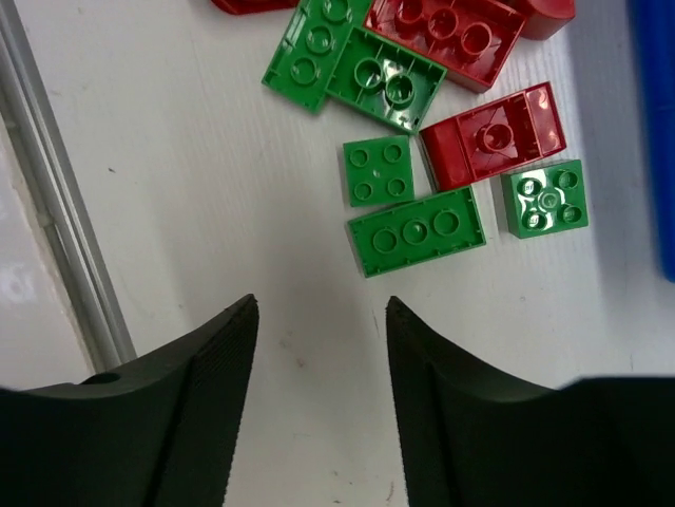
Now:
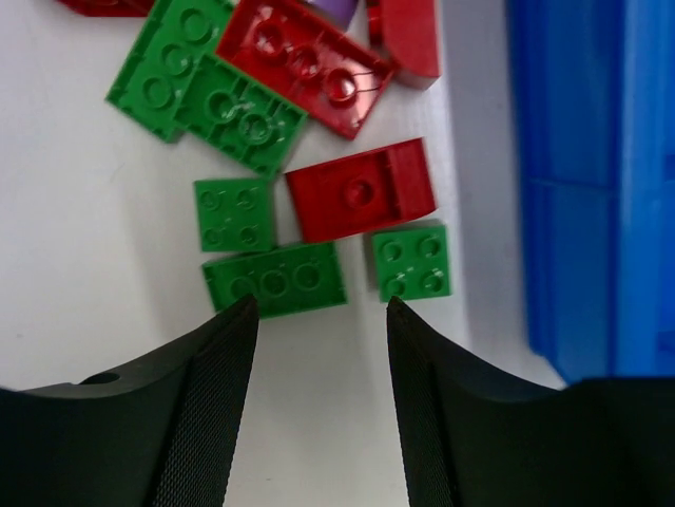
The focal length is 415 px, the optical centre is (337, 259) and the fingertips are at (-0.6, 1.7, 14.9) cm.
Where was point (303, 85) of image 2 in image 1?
[440, 46]
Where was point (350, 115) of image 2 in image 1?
[485, 67]
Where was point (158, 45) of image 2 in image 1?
[306, 29]
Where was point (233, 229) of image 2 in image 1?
[382, 182]
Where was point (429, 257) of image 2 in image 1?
[567, 189]
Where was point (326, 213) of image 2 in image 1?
[464, 160]
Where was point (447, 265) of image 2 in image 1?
[584, 196]
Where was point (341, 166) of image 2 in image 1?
[477, 115]
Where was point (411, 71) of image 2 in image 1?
[545, 16]
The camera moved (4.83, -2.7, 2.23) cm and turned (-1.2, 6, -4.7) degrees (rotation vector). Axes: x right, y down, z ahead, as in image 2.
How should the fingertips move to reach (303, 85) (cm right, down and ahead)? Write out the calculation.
Match in image 1: (440, 46)
Lens distortion: small
Without the rotation = (440, 46) rotated by (1.2, -6, 4.7) degrees = (413, 47)
Shift in x = 413 - 303 = 110 px
Pixels from centre = 413 - 337 = 76 px
Depth = (focal length · move right - pixels from centre · move ahead) / shift = (415 · 4.83 - 76 · 2.23) / 110 = (2004.45 - 169.48) / 110 = 1834.97 / 110 = 16.7 cm
Right of the camera = (x - centre x) · depth / focal length = (303 - 337) · 16.7 / 415 = -1.4 cm
Down from the camera = (y - centre y) · depth / focal length = (85 - 259) · 16.7 / 415 = -7.0 cm
From the fingertips = (right, down, depth) - fingertips = (-1.4, -7.0, 16.7) - (-0.6, 1.7, 14.9) = (-0.8, -8.7, 1.8) cm
Between the fingers? no
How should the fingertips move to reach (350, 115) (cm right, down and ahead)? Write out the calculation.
Match in image 1: (485, 67)
Lens distortion: small
Without the rotation = (485, 67) rotated by (1.2, -6, 4.7) degrees = (454, 74)
Shift in x = 454 - 350 = 104 px
Pixels from centre = 454 - 337 = 117 px
Depth = (focal length · move right - pixels from centre · move ahead) / shift = (415 · 4.83 - 117 · 2.23) / 104 = (2004.45 - 260.91) / 104 = 1743.54 / 104 = 16.8 cm
Right of the camera = (x - centre x) · depth / focal length = (350 - 337) · 16.8 / 415 = 0.5 cm
Down from the camera = (y - centre y) · depth / focal length = (115 - 259) · 16.8 / 415 = -5.8 cm
From the fingertips = (right, down, depth) - fingertips = (0.5, -5.8, 16.8) - (-0.6, 1.7, 14.9) = (1.1, -7.5, 1.9) cm
Between the fingers? no
